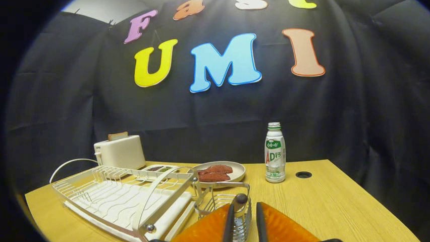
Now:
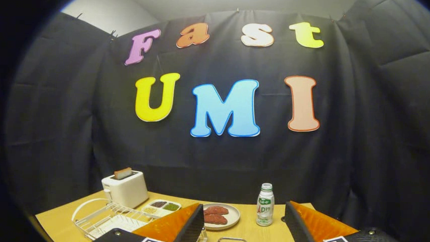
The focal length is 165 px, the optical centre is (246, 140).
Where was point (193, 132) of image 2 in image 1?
[192, 88]
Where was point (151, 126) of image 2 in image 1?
[149, 91]
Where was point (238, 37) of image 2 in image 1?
[232, 5]
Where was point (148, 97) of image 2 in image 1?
[147, 64]
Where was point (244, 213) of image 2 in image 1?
[250, 170]
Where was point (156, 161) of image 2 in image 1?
[155, 125]
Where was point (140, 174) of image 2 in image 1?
[136, 136]
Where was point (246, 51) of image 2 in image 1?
[241, 14]
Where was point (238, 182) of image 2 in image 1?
[243, 135]
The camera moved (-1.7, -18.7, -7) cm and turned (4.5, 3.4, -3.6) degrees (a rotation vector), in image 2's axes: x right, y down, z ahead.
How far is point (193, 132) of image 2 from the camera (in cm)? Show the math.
Same point in image 1: (192, 88)
Lens distortion: too large to triangulate
Depth by eye: about 78.1 cm
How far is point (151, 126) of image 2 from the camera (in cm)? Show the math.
Same point in image 1: (149, 91)
Lens distortion: too large to triangulate
Depth by eye: about 80.0 cm
